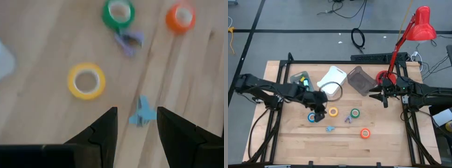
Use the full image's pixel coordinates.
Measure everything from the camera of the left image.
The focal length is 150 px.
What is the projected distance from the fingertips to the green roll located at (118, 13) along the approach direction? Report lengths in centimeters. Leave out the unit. 22.0
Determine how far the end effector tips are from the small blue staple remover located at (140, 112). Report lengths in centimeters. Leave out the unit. 14.8
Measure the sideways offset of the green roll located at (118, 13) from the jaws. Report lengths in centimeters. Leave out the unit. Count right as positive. -1.9
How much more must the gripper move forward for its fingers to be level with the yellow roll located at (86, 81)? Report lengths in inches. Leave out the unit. 6.4
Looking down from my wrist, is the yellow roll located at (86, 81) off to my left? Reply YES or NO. YES
